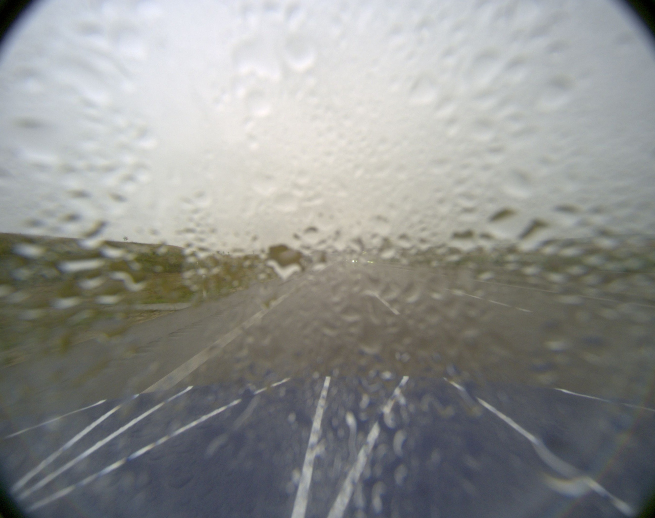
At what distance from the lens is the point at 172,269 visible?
29.3 m

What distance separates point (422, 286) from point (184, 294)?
13908mm

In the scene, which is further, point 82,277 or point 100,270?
point 100,270

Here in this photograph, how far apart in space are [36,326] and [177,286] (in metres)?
8.56

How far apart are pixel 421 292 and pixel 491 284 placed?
5453 millimetres

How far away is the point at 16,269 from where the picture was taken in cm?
1761

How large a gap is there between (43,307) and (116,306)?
10.5 ft

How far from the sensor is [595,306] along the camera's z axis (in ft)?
23.5

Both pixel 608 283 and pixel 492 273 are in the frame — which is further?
pixel 492 273

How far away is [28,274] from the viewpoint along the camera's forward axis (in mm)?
17511

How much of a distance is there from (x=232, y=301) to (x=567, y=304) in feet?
39.9

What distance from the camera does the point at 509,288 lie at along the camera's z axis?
11.2 meters

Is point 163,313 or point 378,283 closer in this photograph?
point 163,313

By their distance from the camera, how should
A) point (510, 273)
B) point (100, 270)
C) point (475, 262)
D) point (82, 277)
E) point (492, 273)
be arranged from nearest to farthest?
point (510, 273)
point (492, 273)
point (475, 262)
point (82, 277)
point (100, 270)

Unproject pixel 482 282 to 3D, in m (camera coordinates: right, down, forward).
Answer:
(9.30, 1.26, 13.93)

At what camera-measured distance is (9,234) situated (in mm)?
54391

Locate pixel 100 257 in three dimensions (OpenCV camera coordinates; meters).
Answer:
(-24.01, -0.39, 24.22)

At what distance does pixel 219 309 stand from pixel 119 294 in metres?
8.28

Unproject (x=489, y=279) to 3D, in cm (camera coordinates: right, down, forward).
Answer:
(1042, 119, 1494)

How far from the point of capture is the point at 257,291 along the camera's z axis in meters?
12.6

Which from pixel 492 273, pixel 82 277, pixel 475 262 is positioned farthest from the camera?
pixel 82 277

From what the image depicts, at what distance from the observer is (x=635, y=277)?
26.2 feet

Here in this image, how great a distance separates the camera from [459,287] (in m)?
12.2
